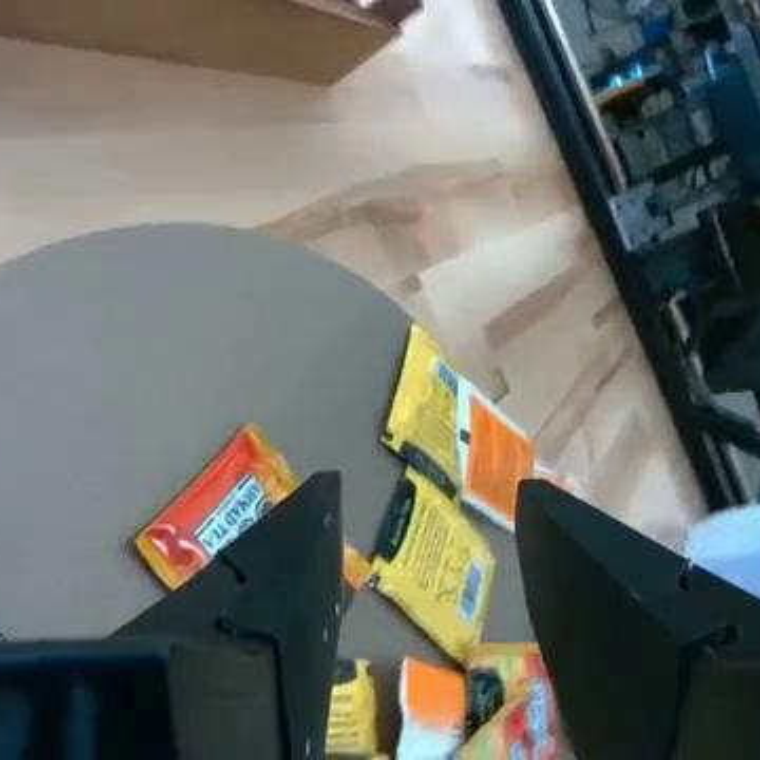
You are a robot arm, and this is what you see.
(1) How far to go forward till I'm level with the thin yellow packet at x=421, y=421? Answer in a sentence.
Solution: The along-axis distance from the fingertips to the thin yellow packet at x=421, y=421 works out to 20.5 centimetres.
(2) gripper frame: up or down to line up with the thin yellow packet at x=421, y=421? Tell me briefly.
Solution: It's down.
